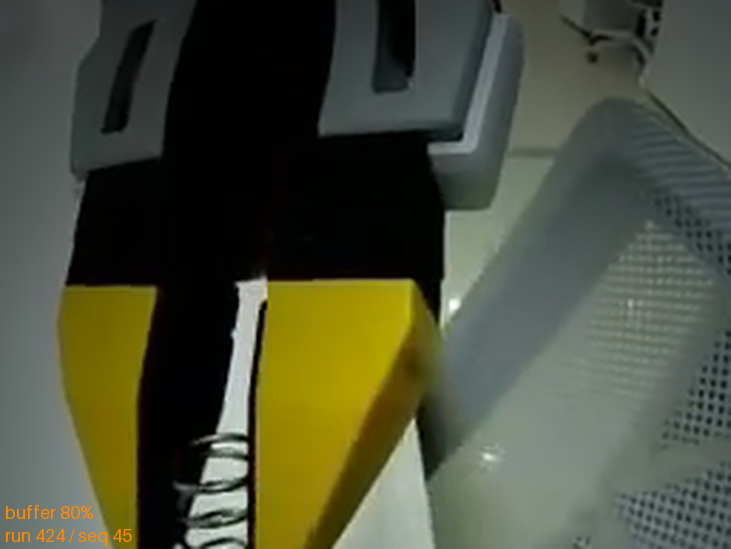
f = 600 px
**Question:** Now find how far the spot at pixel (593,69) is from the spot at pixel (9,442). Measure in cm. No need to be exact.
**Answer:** approx 305 cm

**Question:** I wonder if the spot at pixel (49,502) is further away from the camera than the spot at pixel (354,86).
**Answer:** yep

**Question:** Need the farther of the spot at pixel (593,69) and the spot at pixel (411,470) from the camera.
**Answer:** The more distant is the spot at pixel (593,69).

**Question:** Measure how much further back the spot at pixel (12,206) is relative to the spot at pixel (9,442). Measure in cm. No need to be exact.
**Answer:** It's 15 cm deeper.

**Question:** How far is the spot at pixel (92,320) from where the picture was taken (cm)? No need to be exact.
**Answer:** About 9 cm from the camera.

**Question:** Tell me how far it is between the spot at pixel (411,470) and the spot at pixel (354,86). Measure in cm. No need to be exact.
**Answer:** It comes to 21 cm.

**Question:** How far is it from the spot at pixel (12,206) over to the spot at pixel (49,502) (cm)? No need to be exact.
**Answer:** That's roughly 26 cm.

